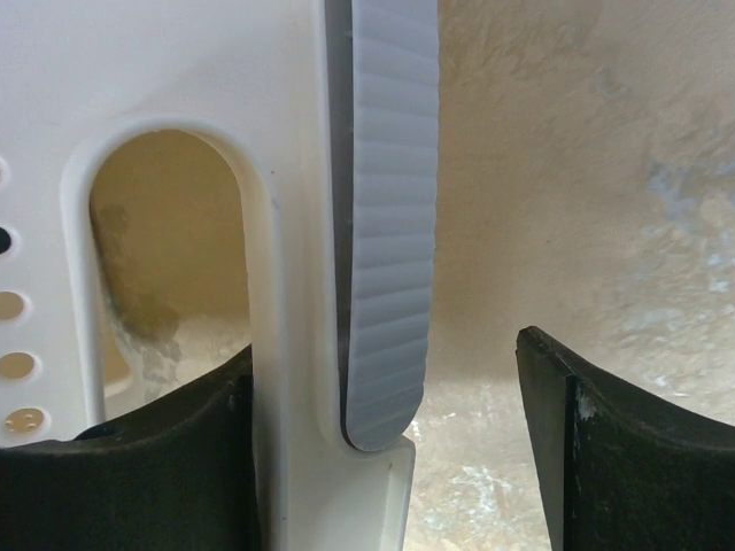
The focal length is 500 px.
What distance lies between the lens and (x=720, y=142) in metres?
0.157

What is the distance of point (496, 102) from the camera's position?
7.82 inches

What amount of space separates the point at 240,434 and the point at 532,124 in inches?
6.32

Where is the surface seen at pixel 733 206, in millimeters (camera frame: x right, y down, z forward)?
(127, -24, 159)

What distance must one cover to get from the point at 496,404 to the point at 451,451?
43mm

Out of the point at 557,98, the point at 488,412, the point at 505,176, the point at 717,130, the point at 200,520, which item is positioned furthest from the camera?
the point at 488,412

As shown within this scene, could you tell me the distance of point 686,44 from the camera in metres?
0.156

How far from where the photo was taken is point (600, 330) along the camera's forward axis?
198mm

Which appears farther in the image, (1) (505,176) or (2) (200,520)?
(1) (505,176)

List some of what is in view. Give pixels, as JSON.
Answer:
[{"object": "grey ribbed strip", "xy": [391, 230]}]

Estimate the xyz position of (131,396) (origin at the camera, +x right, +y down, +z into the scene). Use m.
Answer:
(-0.205, 0.106, 0.453)

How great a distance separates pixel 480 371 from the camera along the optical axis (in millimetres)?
237

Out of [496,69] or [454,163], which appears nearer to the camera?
[496,69]

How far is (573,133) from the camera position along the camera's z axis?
0.184m

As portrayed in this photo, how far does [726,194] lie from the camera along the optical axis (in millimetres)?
160

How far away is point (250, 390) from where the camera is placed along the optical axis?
0.103 metres

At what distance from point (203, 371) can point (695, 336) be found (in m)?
0.319

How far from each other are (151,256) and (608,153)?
0.315 m
